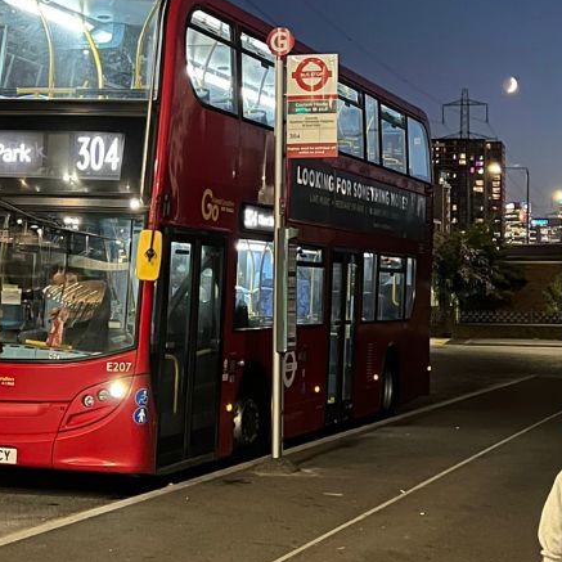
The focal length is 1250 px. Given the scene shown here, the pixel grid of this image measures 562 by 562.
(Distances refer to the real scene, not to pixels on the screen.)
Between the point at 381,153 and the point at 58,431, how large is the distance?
8.34 metres

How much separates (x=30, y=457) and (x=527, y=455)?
21.4ft

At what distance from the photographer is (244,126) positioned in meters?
13.2

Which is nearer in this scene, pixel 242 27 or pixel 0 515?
pixel 0 515

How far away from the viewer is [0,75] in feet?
38.3

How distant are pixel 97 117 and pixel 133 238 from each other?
115 centimetres

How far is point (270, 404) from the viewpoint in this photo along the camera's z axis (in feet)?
47.4

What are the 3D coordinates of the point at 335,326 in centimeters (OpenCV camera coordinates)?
(71, 59, 1650)

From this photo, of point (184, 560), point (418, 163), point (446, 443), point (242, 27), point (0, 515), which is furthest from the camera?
point (418, 163)

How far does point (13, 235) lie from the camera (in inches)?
446

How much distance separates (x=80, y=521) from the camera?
1023cm

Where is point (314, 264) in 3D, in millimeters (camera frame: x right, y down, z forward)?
(415, -209, 15518)

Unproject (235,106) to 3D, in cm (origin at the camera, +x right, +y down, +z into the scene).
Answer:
(-47, -183, 1302)

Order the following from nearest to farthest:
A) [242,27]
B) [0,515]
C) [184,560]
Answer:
1. [184,560]
2. [0,515]
3. [242,27]

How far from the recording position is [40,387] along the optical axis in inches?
439

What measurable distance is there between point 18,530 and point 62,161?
3231 mm

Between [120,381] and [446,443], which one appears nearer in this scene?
[120,381]

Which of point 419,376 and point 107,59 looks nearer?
point 107,59

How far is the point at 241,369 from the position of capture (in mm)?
13446

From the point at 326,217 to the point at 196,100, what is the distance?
4177 mm

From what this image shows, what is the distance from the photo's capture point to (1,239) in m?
11.3

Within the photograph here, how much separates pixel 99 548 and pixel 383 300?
9.76m

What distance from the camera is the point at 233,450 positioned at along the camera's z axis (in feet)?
44.1
